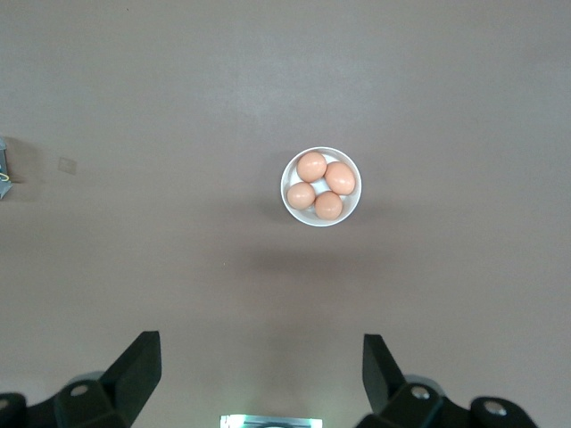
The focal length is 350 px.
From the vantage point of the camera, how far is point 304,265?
0.599 meters

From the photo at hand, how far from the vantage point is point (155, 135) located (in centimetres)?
55.4

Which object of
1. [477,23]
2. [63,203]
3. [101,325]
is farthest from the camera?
[101,325]

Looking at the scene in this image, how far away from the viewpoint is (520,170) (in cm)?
55.1

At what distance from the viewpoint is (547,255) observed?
583mm

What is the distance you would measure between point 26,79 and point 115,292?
37.8cm

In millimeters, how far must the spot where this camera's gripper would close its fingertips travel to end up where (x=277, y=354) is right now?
519

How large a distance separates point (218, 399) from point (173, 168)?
454 millimetres

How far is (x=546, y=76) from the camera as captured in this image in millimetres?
517

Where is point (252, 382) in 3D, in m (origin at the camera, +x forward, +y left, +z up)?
(0.659, 0.069, -0.322)

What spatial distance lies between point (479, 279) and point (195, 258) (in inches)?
19.50

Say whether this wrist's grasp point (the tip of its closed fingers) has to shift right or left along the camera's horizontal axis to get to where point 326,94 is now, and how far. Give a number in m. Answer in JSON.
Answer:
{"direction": "right", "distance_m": 0.071}

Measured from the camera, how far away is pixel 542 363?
632 millimetres

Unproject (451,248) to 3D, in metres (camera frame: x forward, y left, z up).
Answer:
(0.584, -0.279, -0.056)

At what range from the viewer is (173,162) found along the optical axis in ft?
1.849

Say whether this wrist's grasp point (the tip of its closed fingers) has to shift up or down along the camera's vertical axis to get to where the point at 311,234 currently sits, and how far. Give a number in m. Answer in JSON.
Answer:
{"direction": "up", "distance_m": 0.028}

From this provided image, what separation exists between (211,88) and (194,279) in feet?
1.060

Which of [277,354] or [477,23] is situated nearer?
[477,23]

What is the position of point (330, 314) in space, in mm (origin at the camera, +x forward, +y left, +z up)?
(620, -77, -178)

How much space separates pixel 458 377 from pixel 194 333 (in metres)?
0.500

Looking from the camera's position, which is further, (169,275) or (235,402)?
(235,402)

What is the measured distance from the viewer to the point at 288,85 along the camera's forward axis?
0.530 m

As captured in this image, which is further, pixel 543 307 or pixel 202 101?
pixel 543 307

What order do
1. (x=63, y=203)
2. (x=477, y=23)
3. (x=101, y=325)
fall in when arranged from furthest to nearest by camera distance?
1. (x=101, y=325)
2. (x=63, y=203)
3. (x=477, y=23)

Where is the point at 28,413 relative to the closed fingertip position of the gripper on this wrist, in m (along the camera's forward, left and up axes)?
(-0.061, 0.067, 0.001)

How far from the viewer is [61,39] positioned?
0.524 metres

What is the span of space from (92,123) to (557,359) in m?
0.913
